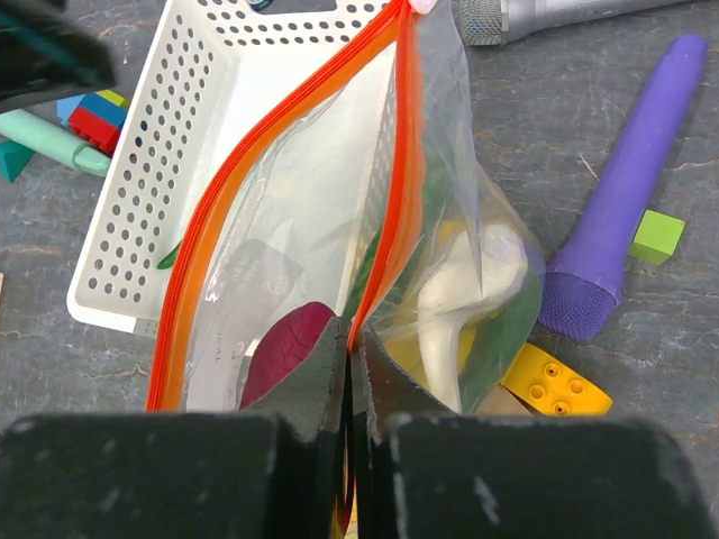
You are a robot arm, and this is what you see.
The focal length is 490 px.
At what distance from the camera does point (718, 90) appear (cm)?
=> That's 35.3cm.
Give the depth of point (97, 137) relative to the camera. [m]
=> Approximately 0.455m.
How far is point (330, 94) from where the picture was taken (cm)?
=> Approximately 15.5cm.
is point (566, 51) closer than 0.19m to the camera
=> no
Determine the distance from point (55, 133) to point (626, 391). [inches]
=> Best guess: 21.4in.
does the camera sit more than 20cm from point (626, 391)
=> yes
